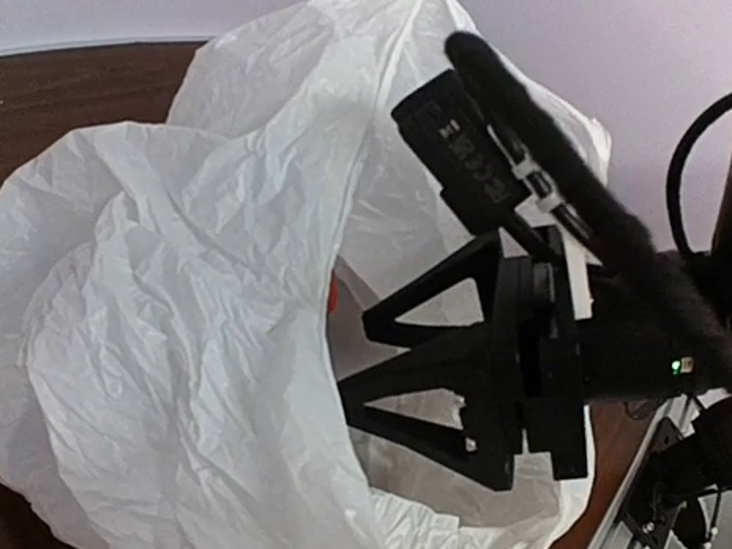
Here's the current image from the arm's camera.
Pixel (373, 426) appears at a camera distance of 20.6 cm.
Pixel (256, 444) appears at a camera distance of 15.5 cm.
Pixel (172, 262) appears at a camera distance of 17.3 cm.
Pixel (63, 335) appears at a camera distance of 15.6 cm.
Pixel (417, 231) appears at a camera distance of 29.6 cm.
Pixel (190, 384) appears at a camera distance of 15.9 cm.
